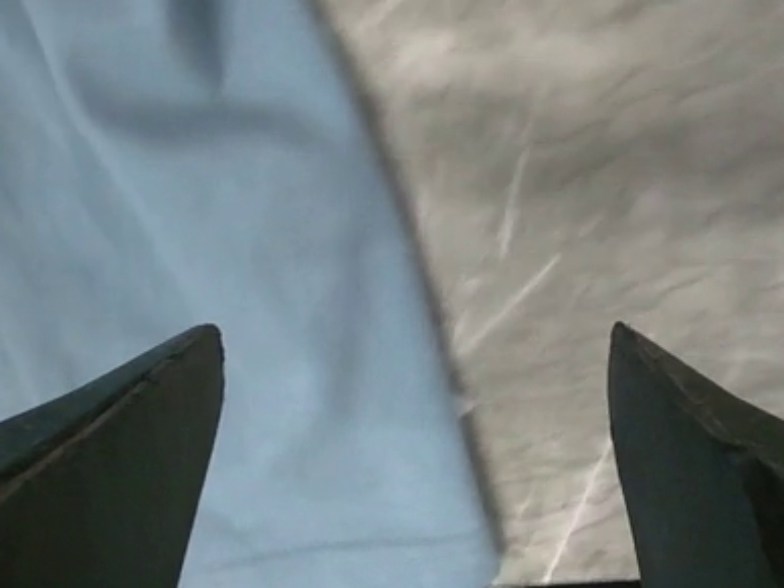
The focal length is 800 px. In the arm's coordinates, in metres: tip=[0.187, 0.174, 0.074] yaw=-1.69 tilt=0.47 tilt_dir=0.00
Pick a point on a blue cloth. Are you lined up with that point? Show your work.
Blue cloth: pixel (75, 140)
Spot straight below the gripper: (438, 219)
Offset right in the picture ≈ -0.094 m
Offset up in the picture ≈ 0.021 m
Picture right, in the arm's axes = (cos(yaw), sin(yaw)) = (cos(-1.69), sin(-1.69)) = (-0.119, -0.993)
Picture up, in the arm's axes = (-sin(yaw), cos(yaw)) = (0.993, -0.119)
Move = offset right · picture right + offset up · picture up = -0.094 · (-0.119, -0.993) + 0.021 · (0.993, -0.119) = (0.032, 0.091) m
Target = tip + move = (0.187, 0.174) + (0.032, 0.091) = (0.219, 0.265) m
Distance to move = √(0.032² + 0.091²) = 0.096 m
Lined up (within 0.02 m)? 0.096 ≥ 0.02, so no
